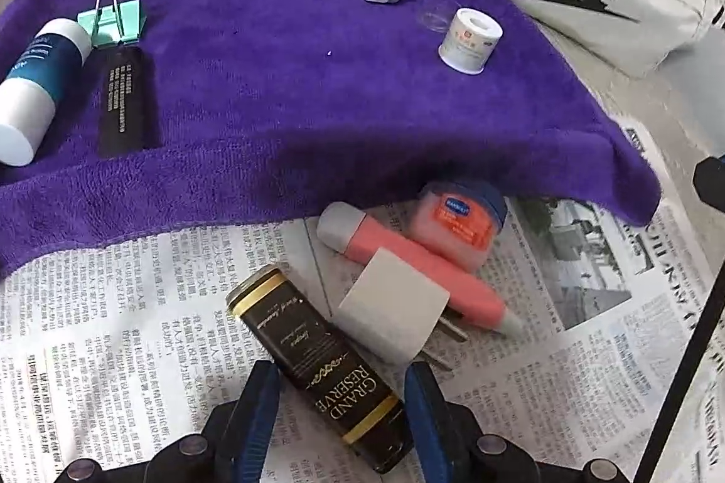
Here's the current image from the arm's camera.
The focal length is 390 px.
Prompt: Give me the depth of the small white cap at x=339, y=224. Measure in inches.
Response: Roughly 5.4 in from the viewpoint.

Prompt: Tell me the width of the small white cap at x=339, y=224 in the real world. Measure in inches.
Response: Looks like 0.6 in.

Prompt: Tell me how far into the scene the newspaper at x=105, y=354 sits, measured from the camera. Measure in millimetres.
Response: Roughly 117 mm.

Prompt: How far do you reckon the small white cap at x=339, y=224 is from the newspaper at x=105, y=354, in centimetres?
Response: The distance is about 9.8 cm.

